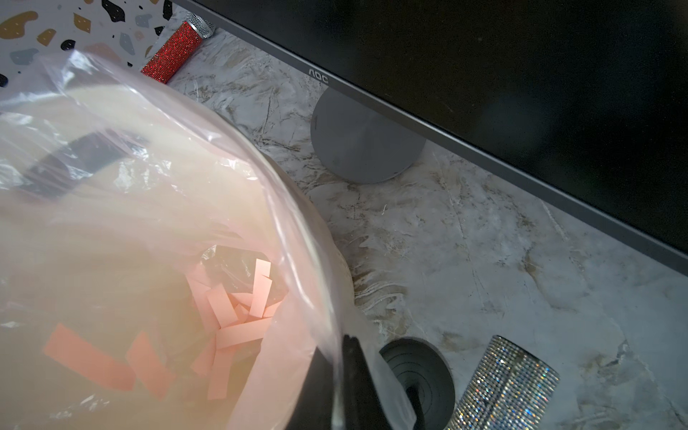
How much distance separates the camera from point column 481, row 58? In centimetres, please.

It's about 13.4 cm away.

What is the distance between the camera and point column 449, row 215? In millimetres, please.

Approximately 367 mm.

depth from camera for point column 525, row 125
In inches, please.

It's 5.8 in away.

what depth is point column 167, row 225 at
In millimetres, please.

That's 205 mm.

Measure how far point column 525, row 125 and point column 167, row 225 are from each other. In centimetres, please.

27.3 cm

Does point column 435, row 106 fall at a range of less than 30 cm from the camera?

Yes

